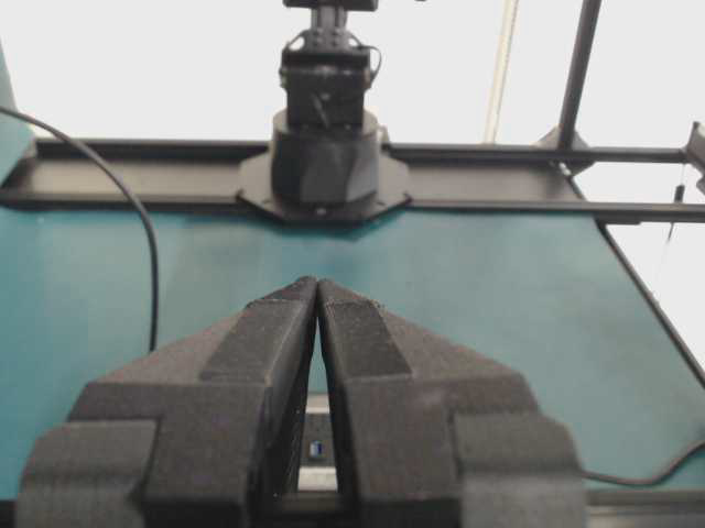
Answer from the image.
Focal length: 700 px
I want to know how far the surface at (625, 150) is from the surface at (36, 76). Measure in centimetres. 95.5 cm or so.
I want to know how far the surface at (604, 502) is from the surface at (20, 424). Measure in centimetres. 40.2 cm or so.
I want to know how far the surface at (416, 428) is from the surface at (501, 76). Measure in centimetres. 121.3 cm or so.
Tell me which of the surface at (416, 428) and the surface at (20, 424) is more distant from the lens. The surface at (20, 424), it's more distant.
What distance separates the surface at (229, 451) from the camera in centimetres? Somewhere near 6.0 cm.
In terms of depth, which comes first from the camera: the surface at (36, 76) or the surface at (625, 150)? The surface at (625, 150) is the nearer one.
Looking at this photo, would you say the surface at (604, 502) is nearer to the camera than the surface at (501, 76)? Yes.
